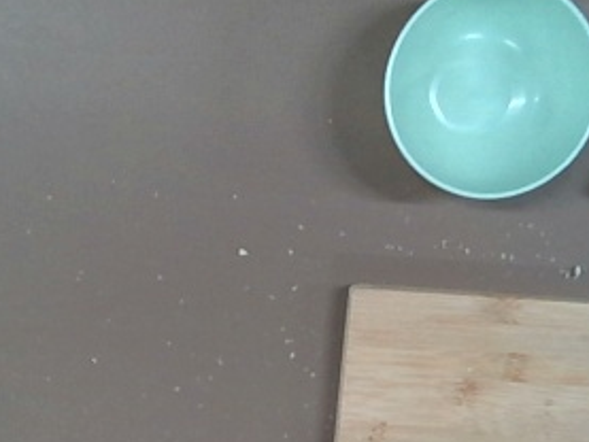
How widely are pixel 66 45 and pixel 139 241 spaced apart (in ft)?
0.417

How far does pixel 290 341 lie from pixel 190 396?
0.077 metres

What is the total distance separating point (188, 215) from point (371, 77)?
141mm

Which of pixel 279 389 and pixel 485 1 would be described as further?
pixel 279 389

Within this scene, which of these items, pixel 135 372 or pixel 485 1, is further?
pixel 135 372

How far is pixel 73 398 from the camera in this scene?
0.536 m

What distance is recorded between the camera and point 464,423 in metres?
0.528

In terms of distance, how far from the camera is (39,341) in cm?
53.1

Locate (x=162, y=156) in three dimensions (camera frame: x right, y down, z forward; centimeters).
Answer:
(-8.3, -4.0, 52.1)

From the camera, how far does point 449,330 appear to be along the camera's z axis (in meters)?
0.521

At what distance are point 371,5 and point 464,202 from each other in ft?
0.437

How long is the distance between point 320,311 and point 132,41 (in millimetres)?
204

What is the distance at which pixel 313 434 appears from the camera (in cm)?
54.1

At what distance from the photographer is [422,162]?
488 mm

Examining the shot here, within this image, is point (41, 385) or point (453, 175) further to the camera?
point (41, 385)

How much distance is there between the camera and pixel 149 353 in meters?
0.534

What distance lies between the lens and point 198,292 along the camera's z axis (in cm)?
53.0

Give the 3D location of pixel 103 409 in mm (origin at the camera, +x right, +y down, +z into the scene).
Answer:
(-129, 126, 537)

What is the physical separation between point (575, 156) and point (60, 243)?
12.87 inches

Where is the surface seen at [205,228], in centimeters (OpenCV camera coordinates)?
(-5.7, 0.6, 52.6)

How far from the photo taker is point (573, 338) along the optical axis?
0.523 m
